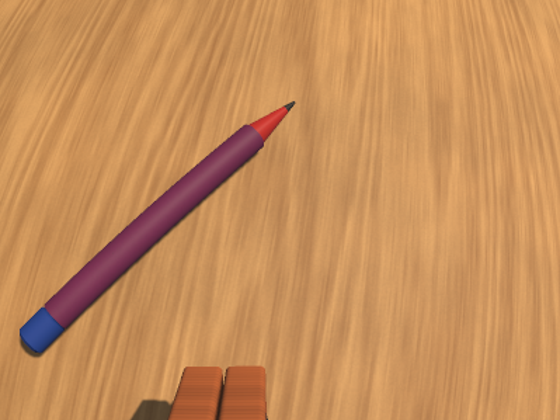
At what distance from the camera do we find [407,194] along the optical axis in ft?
0.532

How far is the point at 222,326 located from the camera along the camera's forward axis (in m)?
0.137

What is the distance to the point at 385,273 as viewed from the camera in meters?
0.149

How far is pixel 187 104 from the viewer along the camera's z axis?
166 mm

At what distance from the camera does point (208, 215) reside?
15.0 cm

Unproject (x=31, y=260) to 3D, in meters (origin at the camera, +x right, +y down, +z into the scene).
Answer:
(-0.082, 0.015, 0.137)

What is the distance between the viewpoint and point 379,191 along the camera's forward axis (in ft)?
0.528

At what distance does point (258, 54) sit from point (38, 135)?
0.299ft

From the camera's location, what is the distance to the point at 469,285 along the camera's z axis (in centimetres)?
15.1

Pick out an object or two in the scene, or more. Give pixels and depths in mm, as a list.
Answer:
- pen (146,232): 136 mm

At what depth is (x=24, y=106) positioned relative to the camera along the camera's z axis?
0.524ft

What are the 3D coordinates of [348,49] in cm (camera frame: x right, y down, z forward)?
(2.9, -6.8, 18.6)

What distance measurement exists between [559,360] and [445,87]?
0.119 m
